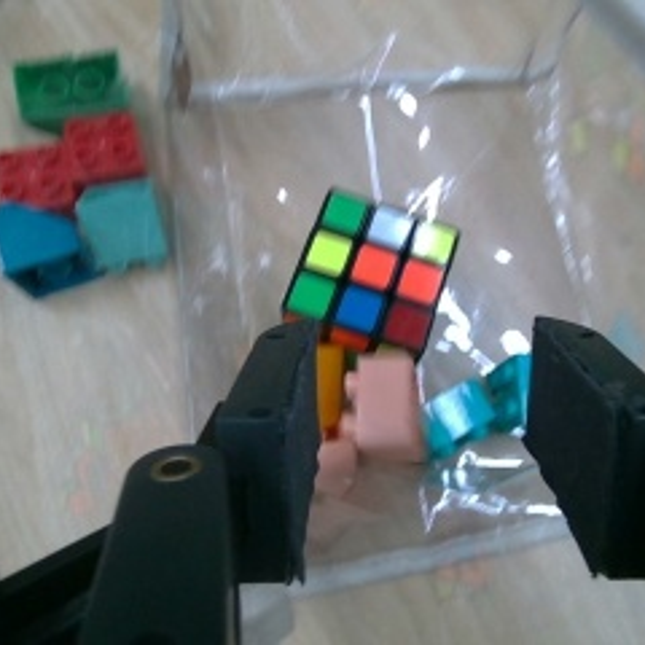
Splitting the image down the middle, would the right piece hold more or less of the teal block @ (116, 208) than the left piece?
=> less
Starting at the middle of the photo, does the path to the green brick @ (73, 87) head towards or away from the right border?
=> away from
